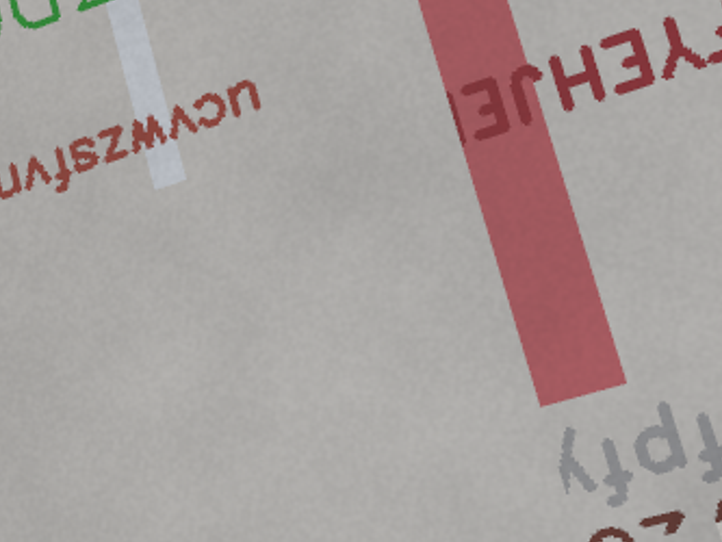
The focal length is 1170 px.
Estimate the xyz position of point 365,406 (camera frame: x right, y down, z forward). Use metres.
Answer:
(0.000, 0.015, 0.126)

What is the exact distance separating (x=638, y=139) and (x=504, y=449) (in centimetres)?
3.5

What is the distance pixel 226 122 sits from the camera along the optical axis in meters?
0.132

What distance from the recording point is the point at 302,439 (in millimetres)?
127

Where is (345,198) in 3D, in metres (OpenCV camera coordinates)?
(-0.002, -0.008, 0.129)

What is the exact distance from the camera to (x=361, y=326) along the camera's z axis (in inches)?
5.01

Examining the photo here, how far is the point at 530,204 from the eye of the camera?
0.126 m

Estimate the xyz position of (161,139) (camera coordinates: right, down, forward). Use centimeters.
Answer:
(-2.3, -1.5, 13.4)

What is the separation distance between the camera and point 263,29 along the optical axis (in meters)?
0.133

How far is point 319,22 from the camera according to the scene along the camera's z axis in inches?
5.19

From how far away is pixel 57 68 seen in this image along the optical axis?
137 millimetres

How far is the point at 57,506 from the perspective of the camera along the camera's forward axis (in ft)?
0.429

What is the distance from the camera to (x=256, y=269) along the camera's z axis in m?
0.130
